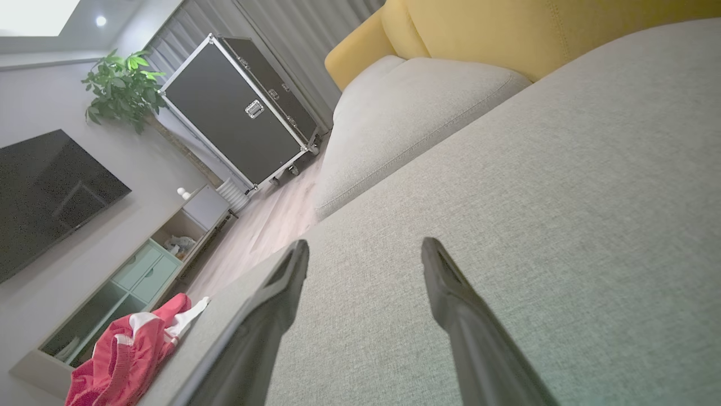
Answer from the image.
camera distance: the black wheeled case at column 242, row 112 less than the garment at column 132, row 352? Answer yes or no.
no

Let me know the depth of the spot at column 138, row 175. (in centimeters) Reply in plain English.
Along the camera's viewing axis, the spot at column 138, row 175 is 270.8 centimeters out.

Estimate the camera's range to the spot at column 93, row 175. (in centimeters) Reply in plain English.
Along the camera's viewing axis, the spot at column 93, row 175 is 224.6 centimeters out.

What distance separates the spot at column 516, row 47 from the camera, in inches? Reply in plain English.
The camera is separated from the spot at column 516, row 47 by 21.7 inches.

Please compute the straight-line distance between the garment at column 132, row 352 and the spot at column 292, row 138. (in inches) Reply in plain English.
The segment joining the garment at column 132, row 352 and the spot at column 292, row 138 has a length of 96.3 inches.

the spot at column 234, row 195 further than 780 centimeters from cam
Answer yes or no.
no

